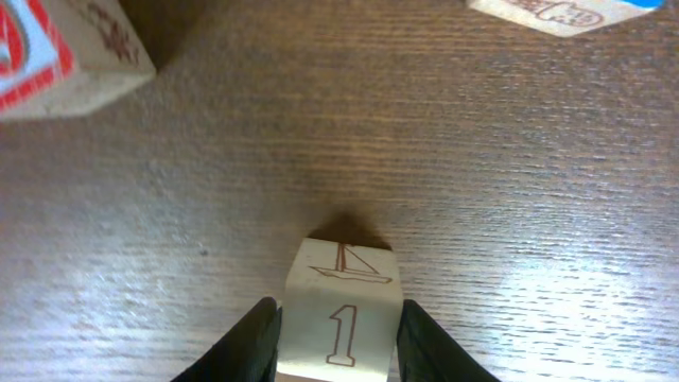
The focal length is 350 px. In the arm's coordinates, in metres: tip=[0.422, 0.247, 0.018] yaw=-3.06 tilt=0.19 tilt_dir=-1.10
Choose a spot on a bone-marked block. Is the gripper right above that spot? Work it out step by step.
Bone-marked block: pixel (74, 58)
Going straight down, the gripper lands at: (335, 316)
Error right in the picture ≈ -0.058 m
Error up in the picture ≈ 0.067 m
Picture right, in the arm's axes = (cos(yaw), sin(yaw)) = (cos(-3.06), sin(-3.06)) = (-0.997, -0.082)
Picture up, in the arm's axes = (-sin(yaw), cos(yaw)) = (0.082, -0.997)
Move = error right × picture right + error up × picture up = -0.058 × (-0.997, -0.082) + 0.067 × (0.082, -0.997) = (0.063, -0.062) m
Goal = tip + move = (0.422, 0.247) + (0.063, -0.062) = (0.485, 0.185) m
Length of the move = √(0.063² + (-0.062)²) = 0.088 m
Lined up (within 0.02 m)? 0.088 ≥ 0.02, so no
